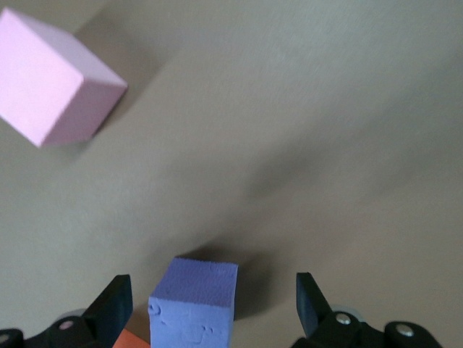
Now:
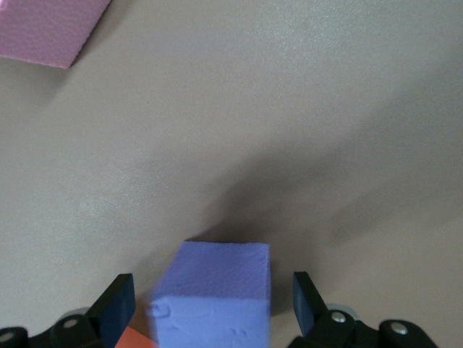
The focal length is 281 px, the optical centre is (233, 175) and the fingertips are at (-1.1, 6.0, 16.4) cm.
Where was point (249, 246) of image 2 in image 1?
[223, 265]
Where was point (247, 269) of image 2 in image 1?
[218, 284]
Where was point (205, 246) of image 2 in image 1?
[190, 263]
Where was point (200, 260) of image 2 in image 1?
[185, 274]
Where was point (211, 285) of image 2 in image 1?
[191, 294]
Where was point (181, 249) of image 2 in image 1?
[172, 264]
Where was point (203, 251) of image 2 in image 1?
[188, 267]
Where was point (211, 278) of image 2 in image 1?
[191, 289]
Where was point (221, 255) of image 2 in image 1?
[201, 271]
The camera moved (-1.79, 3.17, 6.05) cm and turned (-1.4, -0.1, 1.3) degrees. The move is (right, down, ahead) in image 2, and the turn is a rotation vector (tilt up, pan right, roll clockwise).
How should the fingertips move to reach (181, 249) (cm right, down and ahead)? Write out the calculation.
Match in image 1: (172, 264)
Lens distortion: small
Corrected for the turn = (172, 264) rotated by (1.4, 0.1, -1.3) degrees = (175, 258)
Disparity in y = 258 − 249 = 9 px, too small to triangulate
Depth by eye ≈ 18.3 cm
Right of the camera = (x − centre x) × depth ÷ focal length = (181 − 233) × 18.3 ÷ 281 = -3.4 cm
Down from the camera = (y − centre y) × depth ÷ focal length = (249 − 175) × 18.3 ÷ 281 = 4.8 cm
From the fingertips = (right, down, depth) − fingertips = (-3.4, 4.8, 18.3) − (-1.1, 6.0, 16.4) = (-2.3, -1.2, 1.9) cm
Would the fingertips close on that exact spot? no
